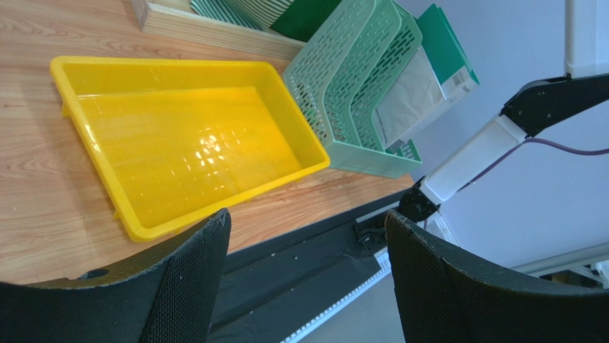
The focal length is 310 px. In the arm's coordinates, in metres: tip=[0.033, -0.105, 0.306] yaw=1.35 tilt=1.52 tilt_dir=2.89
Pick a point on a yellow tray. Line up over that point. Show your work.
Yellow tray: at (197, 136)
Where the gripper would land: (145, 318)
Offset right in the image ≈ -0.004 m
Offset up in the image ≈ 0.275 m
Image right, in the arm's axes = (cos(yaw), sin(yaw)) = (cos(1.35), sin(1.35)) = (0.219, 0.976)
Image up, in the arm's axes = (-sin(yaw), cos(yaw)) = (-0.976, 0.219)
Move = offset right × image right + offset up × image up = -0.004 × (0.219, 0.976) + 0.275 × (-0.976, 0.219) = (-0.269, 0.056) m
New position = tip + move = (0.033, -0.105) + (-0.269, 0.056) = (-0.236, -0.049) m
Distance to move = √((-0.269)² + 0.056²) = 0.275 m
Already lined up (within 0.02 m)? 0.275 ≥ 0.02, so no
